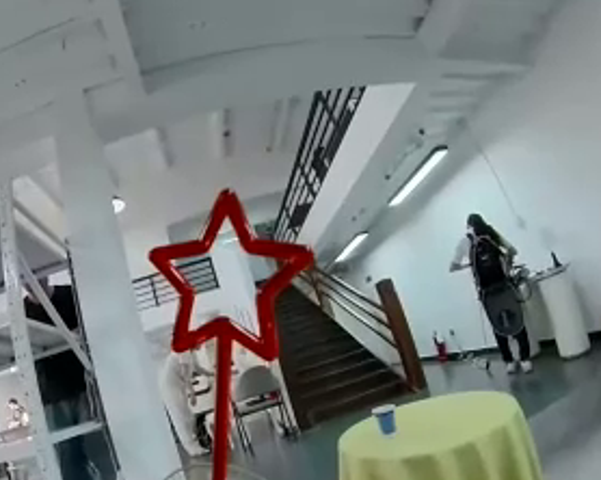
If you measured straight from the surface at (143, 277) to the surface at (204, 81) with a ruler, what would you get? Report lengths in feet. Don't use digits. Twenty feet.
Find the small blue cup and give the pixel. (383, 418)
